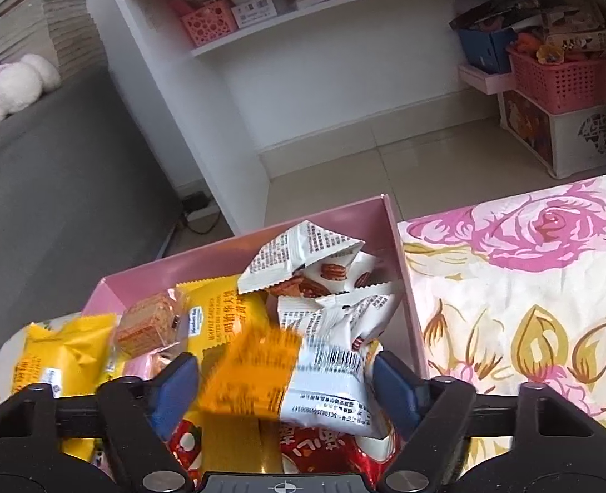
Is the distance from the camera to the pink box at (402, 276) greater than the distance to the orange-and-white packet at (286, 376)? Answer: yes
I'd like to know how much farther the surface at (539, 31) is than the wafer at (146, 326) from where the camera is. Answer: 43 cm
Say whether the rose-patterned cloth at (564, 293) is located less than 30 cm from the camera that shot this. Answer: yes
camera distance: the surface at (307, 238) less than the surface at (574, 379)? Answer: no
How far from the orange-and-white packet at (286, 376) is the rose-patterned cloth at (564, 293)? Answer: 19 cm
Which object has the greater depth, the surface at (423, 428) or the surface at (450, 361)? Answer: the surface at (450, 361)
